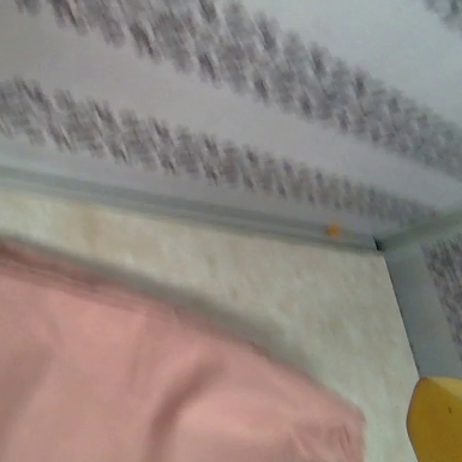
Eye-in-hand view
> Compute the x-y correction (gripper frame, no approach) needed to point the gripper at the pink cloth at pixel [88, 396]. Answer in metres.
0.068 m left; 0.216 m down.
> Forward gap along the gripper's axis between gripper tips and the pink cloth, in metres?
Around 0.209 m.
